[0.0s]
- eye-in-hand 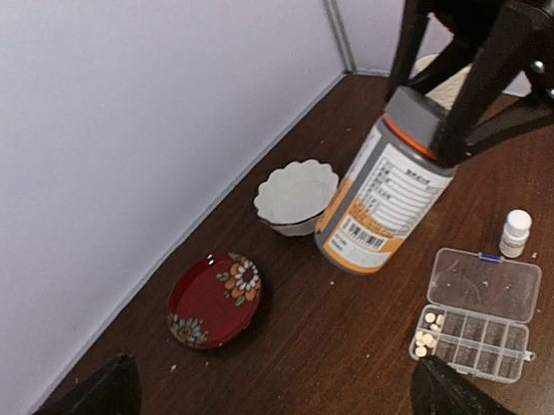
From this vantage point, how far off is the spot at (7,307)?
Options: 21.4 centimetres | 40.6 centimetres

40.6 centimetres

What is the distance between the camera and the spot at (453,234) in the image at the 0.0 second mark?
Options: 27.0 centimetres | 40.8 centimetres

40.8 centimetres

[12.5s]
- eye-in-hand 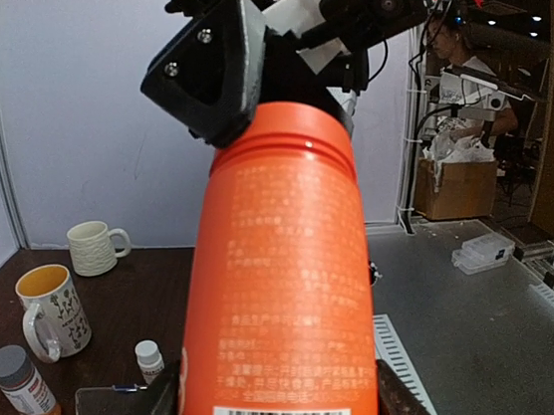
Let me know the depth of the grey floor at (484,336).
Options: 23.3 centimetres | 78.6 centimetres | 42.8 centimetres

42.8 centimetres

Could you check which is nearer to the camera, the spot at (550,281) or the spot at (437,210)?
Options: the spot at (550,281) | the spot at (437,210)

the spot at (550,281)

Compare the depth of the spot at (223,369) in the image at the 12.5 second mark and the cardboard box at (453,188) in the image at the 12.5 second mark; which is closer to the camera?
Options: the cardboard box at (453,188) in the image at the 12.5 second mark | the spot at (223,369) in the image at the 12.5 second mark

the spot at (223,369) in the image at the 12.5 second mark

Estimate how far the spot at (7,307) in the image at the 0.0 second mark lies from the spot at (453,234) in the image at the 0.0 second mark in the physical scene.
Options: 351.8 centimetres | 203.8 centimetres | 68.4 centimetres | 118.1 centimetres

68.4 centimetres

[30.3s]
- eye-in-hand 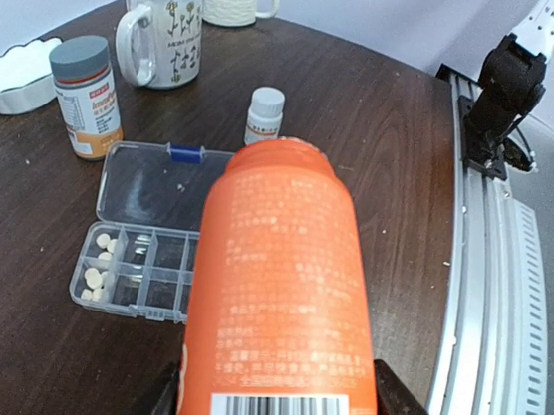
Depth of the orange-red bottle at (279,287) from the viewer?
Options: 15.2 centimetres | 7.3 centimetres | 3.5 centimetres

7.3 centimetres

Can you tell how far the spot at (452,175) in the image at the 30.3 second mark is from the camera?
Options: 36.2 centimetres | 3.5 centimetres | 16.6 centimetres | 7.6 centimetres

36.2 centimetres

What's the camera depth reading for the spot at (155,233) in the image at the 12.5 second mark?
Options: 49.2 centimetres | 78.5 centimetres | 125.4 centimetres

78.5 centimetres

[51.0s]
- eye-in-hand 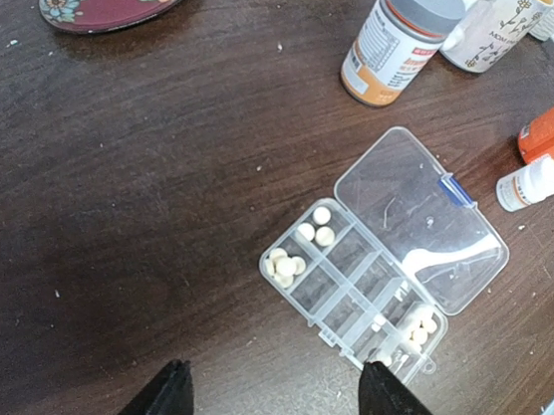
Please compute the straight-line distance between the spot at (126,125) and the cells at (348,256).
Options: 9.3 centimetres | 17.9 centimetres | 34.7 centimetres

17.9 centimetres

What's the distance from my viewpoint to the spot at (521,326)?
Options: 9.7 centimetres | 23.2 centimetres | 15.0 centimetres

23.2 centimetres

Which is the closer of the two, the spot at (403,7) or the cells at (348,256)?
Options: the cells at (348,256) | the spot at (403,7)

the spot at (403,7)

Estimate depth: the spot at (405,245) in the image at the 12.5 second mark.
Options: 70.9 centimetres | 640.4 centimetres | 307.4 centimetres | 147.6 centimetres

70.9 centimetres

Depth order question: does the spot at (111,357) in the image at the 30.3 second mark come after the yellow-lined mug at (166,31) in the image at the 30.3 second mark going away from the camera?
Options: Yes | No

No

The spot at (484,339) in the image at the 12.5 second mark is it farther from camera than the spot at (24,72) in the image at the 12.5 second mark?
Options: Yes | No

No

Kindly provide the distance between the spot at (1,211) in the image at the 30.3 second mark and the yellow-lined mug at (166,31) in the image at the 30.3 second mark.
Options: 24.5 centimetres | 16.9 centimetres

24.5 centimetres

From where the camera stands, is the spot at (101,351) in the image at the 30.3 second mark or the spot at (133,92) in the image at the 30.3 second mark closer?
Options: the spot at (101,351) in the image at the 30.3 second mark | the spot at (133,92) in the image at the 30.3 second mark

the spot at (101,351) in the image at the 30.3 second mark

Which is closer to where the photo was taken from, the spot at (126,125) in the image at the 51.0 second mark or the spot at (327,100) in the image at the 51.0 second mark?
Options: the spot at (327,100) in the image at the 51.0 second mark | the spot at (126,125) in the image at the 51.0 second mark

the spot at (126,125) in the image at the 51.0 second mark

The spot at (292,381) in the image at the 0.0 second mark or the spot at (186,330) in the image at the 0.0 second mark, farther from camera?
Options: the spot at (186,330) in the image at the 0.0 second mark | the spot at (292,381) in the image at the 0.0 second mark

the spot at (186,330) in the image at the 0.0 second mark

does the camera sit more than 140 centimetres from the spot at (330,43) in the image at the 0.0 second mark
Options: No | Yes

No

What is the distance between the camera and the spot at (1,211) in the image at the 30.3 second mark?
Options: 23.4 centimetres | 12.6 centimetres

23.4 centimetres

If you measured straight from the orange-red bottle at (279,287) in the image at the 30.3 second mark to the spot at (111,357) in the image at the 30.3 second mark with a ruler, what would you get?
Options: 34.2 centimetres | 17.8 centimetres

17.8 centimetres

